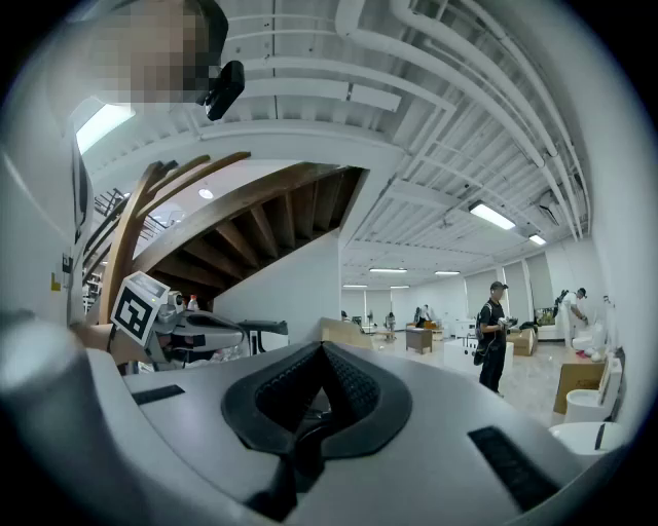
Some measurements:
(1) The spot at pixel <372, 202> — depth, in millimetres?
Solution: 1582 millimetres
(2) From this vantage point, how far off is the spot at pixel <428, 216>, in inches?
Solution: 83.9 inches
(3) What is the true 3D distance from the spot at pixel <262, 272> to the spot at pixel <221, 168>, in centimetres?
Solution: 138.6 centimetres
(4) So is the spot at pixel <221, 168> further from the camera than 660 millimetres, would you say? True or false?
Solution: true
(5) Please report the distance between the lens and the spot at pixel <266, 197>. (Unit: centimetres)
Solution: 95.1 centimetres
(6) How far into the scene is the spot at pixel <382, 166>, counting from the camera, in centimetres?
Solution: 109.9 centimetres
